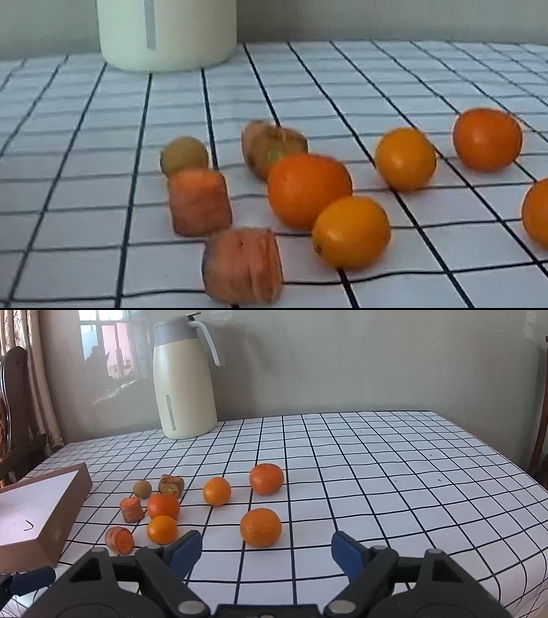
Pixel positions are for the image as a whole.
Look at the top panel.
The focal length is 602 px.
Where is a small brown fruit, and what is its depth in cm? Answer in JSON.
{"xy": [184, 155], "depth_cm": 32.4}
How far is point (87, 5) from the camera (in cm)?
62.7
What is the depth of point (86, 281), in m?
0.255
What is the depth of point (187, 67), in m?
0.536
